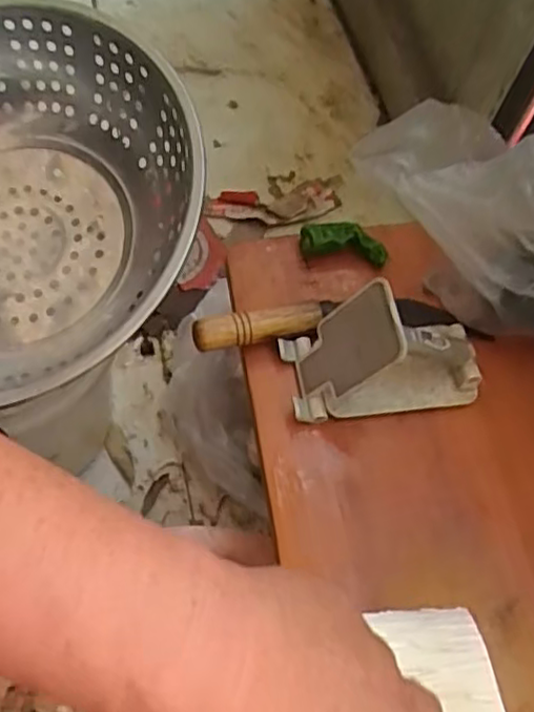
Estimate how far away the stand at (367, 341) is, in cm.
48.5
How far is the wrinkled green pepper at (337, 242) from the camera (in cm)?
56.9
